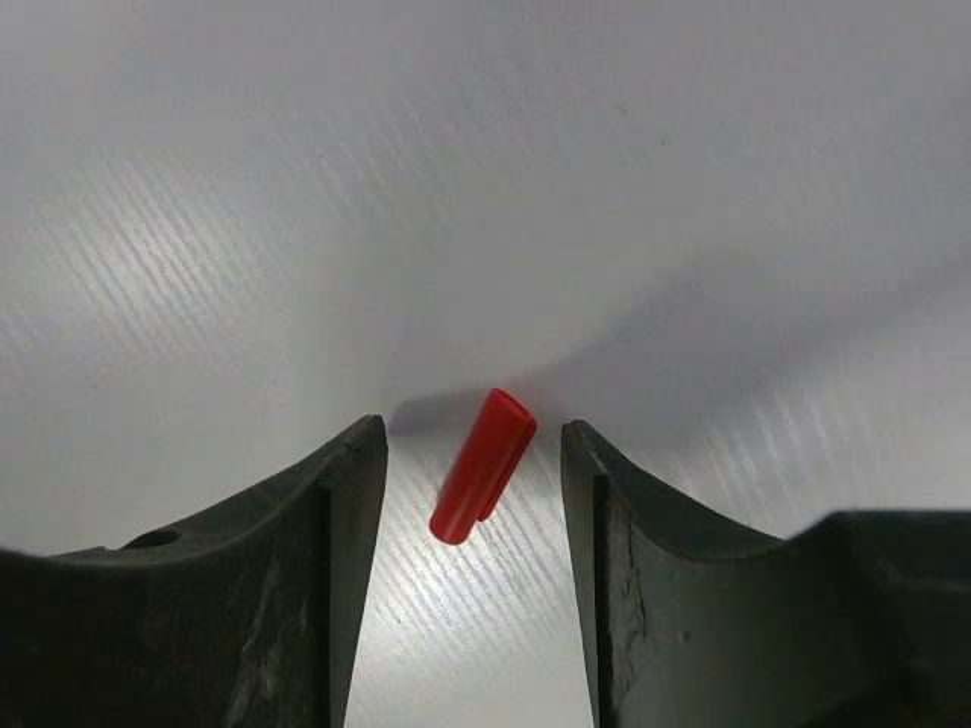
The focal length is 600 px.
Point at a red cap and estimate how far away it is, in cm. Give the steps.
Location: (504, 428)
Opposite edges: (447, 541), (517, 402)
Span in the image = √((517 - 447)² + (541 - 402)²) = 156 px
Physical span ≈ 4.1 cm
Distance from the camera = focal length × physical span / span in the image = 600 × 4.1 / 156 = 15.8 cm
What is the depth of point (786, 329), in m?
0.140
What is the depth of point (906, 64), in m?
0.124
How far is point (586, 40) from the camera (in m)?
0.128
